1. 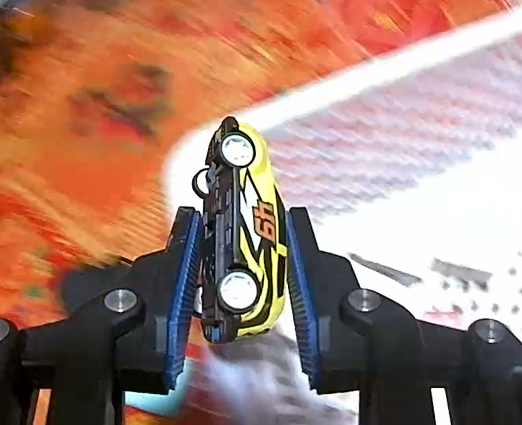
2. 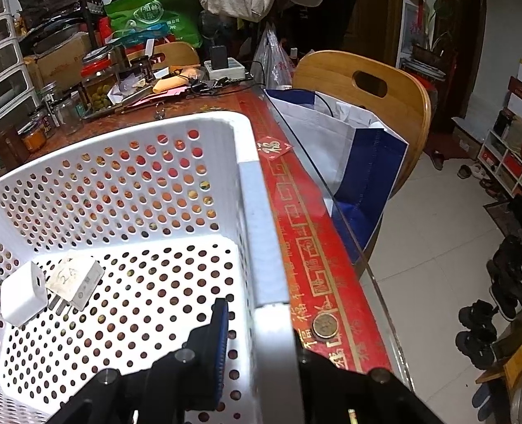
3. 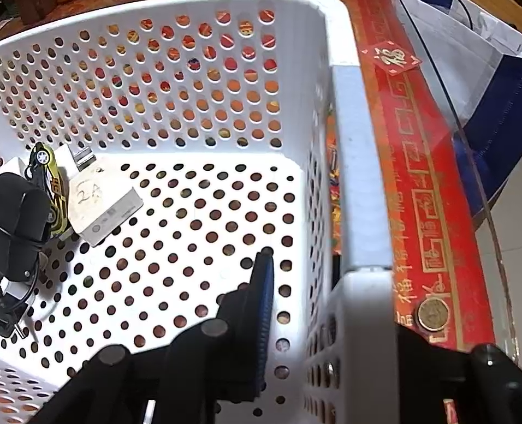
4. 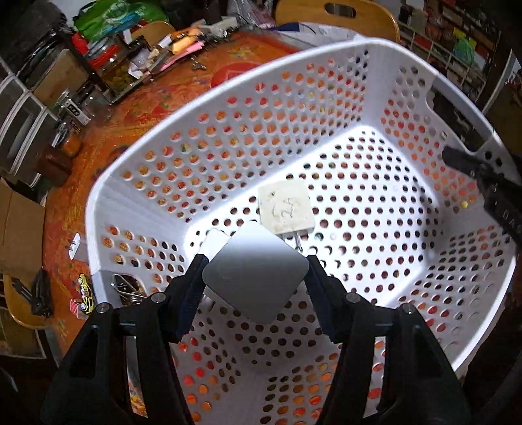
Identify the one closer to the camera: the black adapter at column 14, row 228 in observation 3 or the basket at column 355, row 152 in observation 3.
the basket

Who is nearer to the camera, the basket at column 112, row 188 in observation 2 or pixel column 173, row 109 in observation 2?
The basket at column 112, row 188 in observation 2 is closest.

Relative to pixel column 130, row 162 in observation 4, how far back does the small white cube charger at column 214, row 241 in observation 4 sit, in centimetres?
That's about 6.3 centimeters.

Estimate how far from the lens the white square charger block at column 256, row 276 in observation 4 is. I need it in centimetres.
10.0 centimeters, roughly.

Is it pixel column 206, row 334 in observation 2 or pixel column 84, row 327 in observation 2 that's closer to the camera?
The nearer one is pixel column 206, row 334 in observation 2.

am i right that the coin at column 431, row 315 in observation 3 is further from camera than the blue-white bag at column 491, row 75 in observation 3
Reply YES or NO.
NO

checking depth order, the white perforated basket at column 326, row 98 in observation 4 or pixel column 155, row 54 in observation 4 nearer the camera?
Pretty sure it's the white perforated basket at column 326, row 98 in observation 4.

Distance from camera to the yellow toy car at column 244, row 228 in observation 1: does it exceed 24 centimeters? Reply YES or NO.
NO

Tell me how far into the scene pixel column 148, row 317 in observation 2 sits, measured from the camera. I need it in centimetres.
Pixel column 148, row 317 in observation 2 sits about 18.5 centimeters away.

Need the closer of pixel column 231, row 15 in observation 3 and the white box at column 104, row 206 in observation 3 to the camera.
Pixel column 231, row 15 in observation 3 is closest.

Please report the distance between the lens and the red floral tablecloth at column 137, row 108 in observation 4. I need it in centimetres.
Looks like 40.1 centimeters.

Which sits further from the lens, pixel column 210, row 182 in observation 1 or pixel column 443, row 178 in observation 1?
Pixel column 443, row 178 in observation 1 is farther.

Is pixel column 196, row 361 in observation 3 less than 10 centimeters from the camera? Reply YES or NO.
YES

